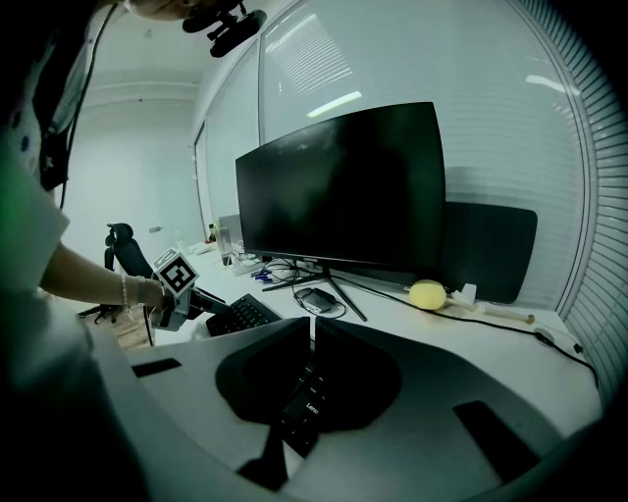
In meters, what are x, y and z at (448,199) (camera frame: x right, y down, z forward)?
(0.360, -0.122, 0.307)

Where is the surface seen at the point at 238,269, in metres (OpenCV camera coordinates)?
(-0.320, 0.102, 0.592)

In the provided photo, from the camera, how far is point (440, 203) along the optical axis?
23.4 cm

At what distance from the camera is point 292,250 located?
436mm

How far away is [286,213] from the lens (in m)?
0.418

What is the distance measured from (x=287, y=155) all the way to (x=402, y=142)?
28.6 cm

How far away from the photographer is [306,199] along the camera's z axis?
37.4 cm

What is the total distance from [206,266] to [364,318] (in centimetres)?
84.0

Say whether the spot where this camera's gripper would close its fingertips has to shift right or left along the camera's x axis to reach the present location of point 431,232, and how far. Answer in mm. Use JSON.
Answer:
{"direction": "right", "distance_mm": 244}

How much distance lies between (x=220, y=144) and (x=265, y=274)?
56.52 inches

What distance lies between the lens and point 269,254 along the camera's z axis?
49.2 centimetres

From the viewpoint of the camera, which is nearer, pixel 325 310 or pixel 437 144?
pixel 437 144

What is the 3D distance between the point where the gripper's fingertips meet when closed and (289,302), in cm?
32.4

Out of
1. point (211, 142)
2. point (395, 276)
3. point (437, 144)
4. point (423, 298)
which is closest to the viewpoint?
point (437, 144)

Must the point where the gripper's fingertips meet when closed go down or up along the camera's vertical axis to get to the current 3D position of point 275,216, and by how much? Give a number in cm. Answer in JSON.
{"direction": "up", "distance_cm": 14.2}

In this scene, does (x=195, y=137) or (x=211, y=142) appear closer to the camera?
(x=211, y=142)

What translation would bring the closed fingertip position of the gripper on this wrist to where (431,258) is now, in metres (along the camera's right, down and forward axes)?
(0.253, -0.026, 0.157)

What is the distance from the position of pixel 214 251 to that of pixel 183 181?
2.229 metres

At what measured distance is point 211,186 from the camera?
1496mm

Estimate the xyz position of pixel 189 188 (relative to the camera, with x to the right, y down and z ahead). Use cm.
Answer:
(-226.2, -103.3, 214.9)

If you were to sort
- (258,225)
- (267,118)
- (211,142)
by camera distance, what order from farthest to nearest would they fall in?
1. (211,142)
2. (267,118)
3. (258,225)

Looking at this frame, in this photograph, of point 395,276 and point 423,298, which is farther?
point 395,276

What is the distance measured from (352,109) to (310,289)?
1.955 ft

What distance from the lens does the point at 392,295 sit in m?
0.373

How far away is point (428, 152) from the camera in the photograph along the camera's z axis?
0.720ft

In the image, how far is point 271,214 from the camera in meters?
0.446

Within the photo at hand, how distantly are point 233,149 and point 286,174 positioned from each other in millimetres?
979
